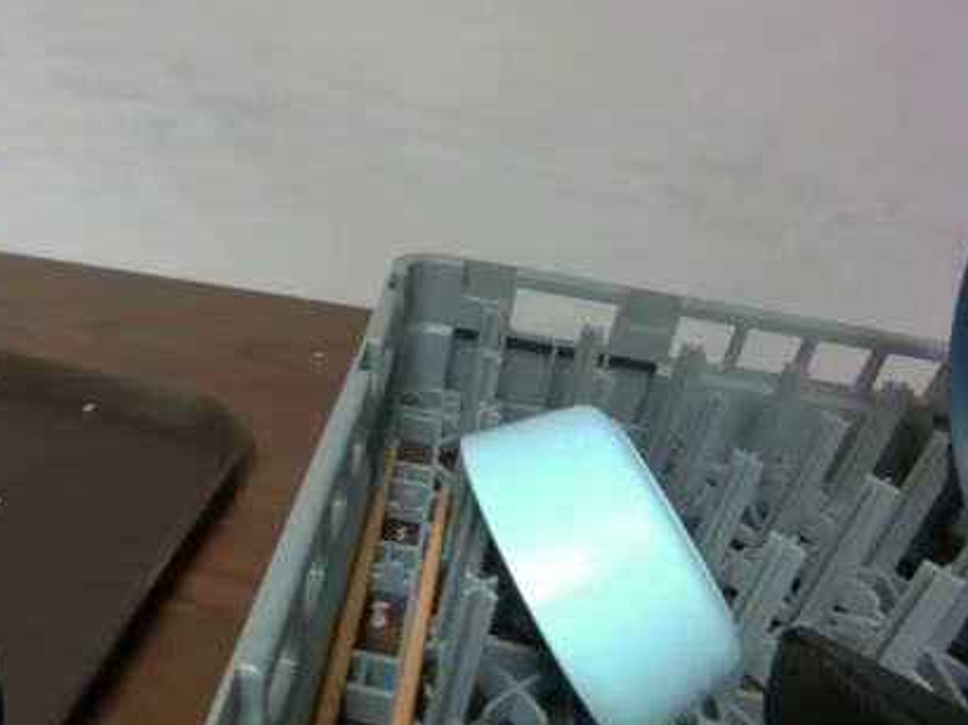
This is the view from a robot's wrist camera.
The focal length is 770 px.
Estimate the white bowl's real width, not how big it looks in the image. 2.0 in
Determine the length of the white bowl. 3.9 in
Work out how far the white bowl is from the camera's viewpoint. 8.4 in
